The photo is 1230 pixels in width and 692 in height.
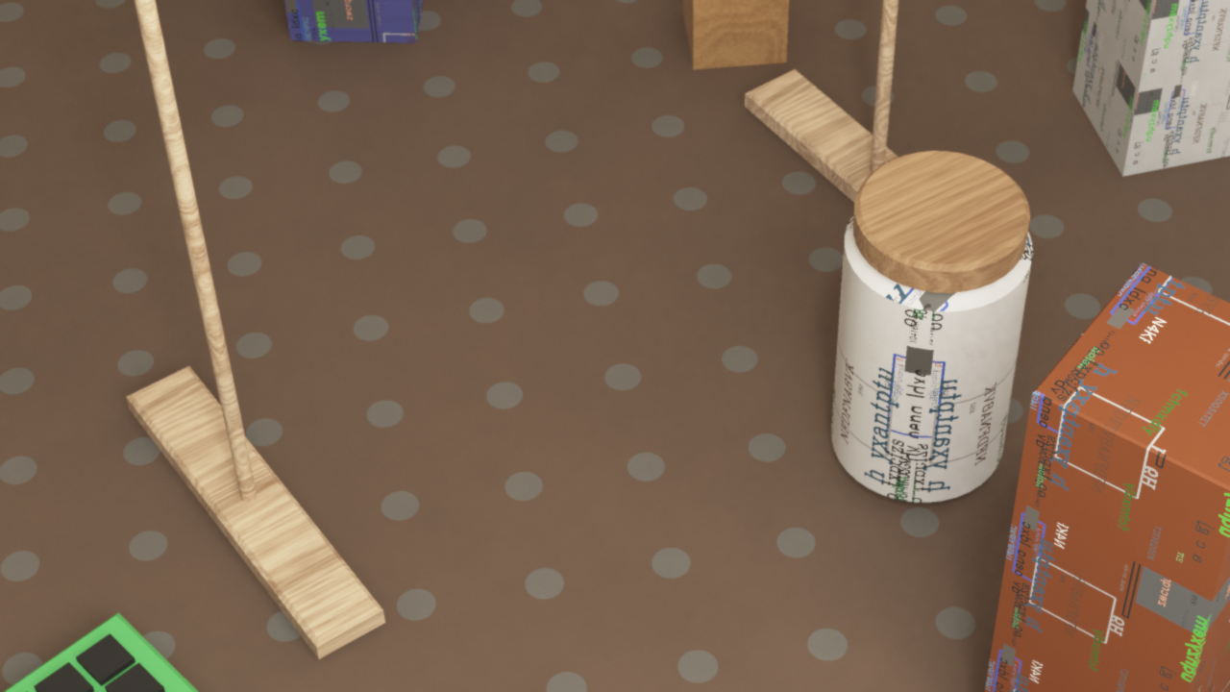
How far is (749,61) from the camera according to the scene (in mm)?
1156

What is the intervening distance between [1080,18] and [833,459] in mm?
317

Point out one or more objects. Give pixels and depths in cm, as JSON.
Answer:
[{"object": "jar", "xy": [929, 325], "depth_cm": 88.5}]

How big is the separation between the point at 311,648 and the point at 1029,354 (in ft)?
1.094

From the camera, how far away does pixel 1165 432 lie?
2.380 feet

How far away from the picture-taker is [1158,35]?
103.7cm

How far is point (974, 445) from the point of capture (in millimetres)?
942

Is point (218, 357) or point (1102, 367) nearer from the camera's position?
point (1102, 367)

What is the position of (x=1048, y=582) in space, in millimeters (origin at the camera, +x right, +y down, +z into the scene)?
(145, 79, 793)

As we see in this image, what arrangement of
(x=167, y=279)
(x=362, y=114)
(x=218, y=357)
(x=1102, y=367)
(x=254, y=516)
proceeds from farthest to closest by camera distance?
(x=362, y=114) → (x=167, y=279) → (x=254, y=516) → (x=218, y=357) → (x=1102, y=367)

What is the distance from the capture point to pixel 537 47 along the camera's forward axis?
117.0 centimetres

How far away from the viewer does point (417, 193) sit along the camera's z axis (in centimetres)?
110.0

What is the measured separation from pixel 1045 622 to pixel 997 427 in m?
0.152

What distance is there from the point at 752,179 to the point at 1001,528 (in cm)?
22.8

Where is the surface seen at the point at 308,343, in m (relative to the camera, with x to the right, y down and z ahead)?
(-0.134, -0.001, 1.036)

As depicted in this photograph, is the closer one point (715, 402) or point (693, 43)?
point (715, 402)

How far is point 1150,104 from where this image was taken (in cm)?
106.7

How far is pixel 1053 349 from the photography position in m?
1.024
